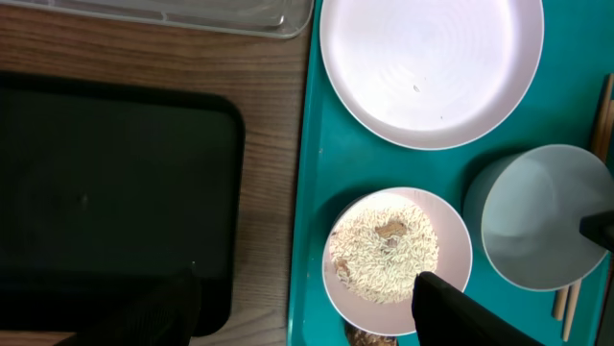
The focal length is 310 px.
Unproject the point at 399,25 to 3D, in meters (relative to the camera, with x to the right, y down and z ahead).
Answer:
(0.077, -0.125, 0.262)

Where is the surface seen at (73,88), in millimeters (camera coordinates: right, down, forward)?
(-188, -68, 247)

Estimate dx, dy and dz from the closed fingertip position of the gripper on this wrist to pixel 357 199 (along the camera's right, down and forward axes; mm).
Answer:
(43, -12, 171)

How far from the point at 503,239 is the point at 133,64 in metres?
0.359

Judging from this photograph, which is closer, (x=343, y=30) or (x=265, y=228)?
(x=343, y=30)

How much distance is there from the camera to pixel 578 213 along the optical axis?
0.268 meters

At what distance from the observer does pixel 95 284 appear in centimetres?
26.6

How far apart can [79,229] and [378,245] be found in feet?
0.833

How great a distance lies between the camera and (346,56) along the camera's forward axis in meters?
0.259

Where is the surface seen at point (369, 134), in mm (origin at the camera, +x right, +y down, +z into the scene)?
(54, -35, 273)

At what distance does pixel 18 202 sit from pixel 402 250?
32.1 cm

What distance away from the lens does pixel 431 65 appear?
0.879 ft

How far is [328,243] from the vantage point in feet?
0.875

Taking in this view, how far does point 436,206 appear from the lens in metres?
0.253

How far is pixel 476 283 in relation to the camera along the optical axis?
0.980ft

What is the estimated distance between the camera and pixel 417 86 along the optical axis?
0.881 ft

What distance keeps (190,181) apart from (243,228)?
0.199 ft

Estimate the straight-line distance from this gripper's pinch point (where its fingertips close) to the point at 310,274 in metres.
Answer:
0.196

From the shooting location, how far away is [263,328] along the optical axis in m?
0.288

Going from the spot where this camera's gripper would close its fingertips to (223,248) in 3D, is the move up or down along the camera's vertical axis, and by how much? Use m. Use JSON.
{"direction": "down", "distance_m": 0.031}

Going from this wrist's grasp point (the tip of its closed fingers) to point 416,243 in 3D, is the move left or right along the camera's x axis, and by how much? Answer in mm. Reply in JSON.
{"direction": "right", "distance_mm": 95}

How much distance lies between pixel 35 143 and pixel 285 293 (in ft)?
0.796

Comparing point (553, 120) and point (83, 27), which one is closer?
point (83, 27)

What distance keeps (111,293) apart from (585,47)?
47.6 centimetres

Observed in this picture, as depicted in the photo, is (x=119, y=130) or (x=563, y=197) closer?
(x=119, y=130)
